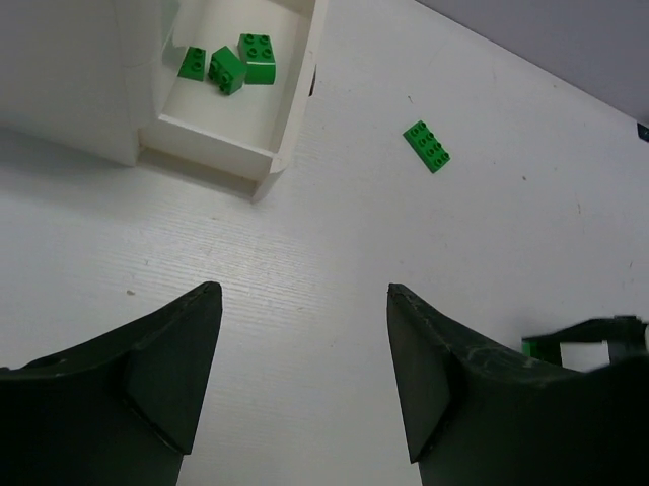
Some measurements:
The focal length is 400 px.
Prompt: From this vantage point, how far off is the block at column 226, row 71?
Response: about 38.8cm

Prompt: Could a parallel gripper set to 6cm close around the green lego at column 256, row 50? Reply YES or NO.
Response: YES

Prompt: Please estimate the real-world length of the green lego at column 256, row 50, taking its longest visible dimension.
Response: about 5.1cm

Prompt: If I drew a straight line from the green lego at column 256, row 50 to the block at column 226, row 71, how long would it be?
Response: about 4.9cm

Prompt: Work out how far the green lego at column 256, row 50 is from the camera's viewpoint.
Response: about 41.3cm

